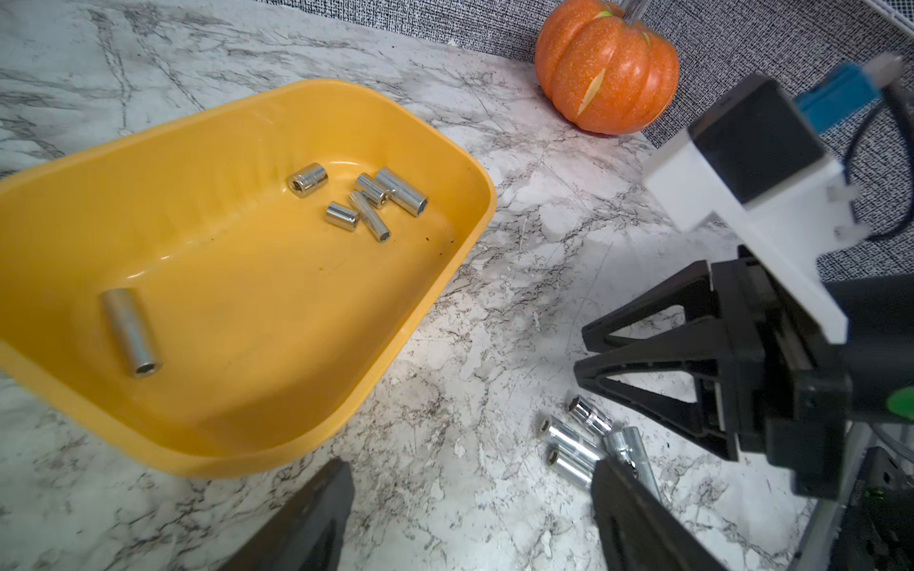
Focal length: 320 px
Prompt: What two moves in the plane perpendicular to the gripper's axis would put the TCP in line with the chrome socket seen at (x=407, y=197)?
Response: 4.8 cm left, 3.3 cm up.

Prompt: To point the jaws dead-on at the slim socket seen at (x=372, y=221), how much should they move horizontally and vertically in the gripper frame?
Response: 7.0 cm left, 2.3 cm up.

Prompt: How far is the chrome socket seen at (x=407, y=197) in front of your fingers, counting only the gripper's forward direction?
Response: 20.2 cm.

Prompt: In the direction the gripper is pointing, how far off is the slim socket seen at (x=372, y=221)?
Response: 17.3 cm.

